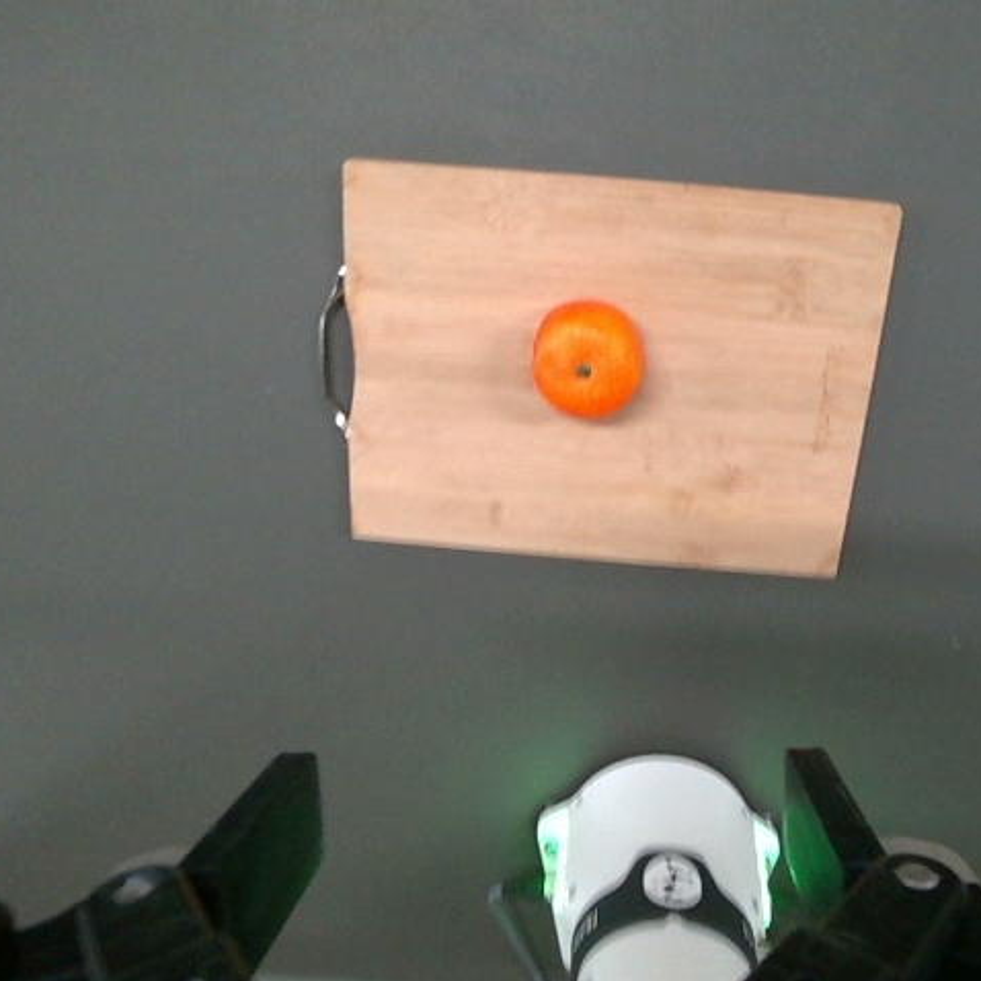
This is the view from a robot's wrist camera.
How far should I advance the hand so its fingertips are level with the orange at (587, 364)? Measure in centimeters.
28.9
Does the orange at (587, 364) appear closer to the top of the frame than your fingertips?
yes
